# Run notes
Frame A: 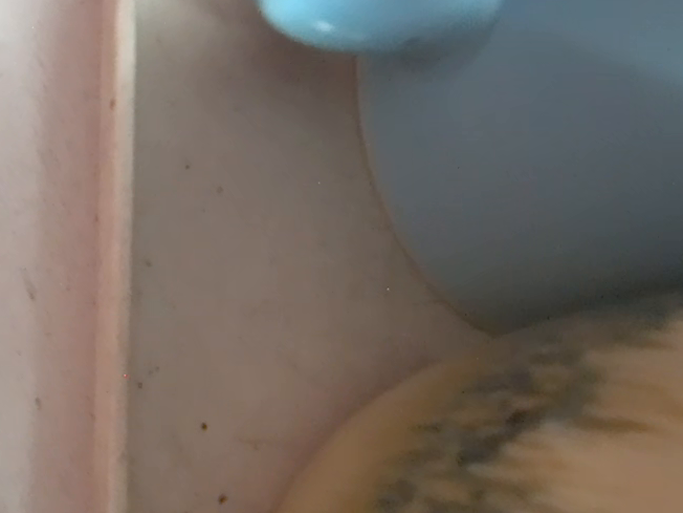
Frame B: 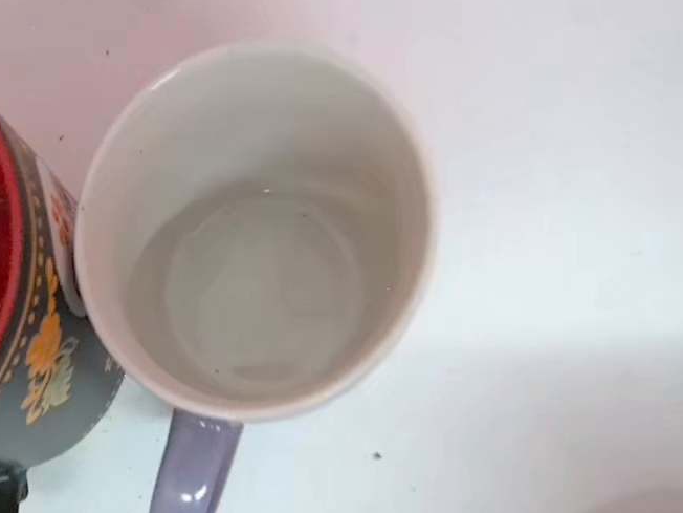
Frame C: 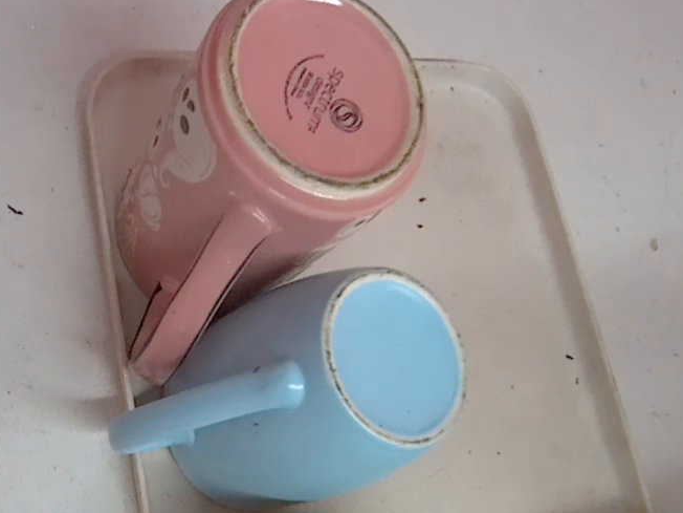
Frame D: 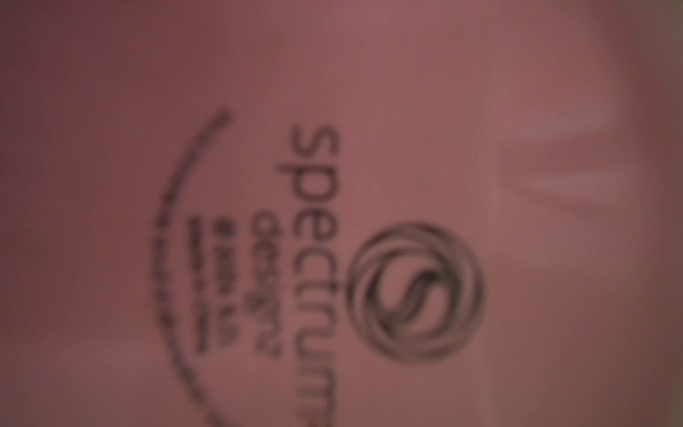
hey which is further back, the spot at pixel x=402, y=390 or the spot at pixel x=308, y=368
spot at pixel x=402, y=390
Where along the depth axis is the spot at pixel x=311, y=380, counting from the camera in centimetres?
4
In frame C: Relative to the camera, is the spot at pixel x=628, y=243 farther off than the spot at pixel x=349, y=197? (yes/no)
yes
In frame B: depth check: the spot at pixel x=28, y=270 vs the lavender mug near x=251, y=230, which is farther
lavender mug near x=251, y=230
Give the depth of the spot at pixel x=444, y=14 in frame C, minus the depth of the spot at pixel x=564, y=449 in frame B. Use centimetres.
24
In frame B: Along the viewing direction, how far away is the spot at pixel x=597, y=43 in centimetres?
28
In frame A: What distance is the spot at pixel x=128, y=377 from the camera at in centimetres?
10
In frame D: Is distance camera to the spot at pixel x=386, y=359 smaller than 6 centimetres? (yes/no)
yes
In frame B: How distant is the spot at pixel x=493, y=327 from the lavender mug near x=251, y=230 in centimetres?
8
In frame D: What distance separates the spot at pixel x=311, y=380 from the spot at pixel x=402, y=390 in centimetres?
5
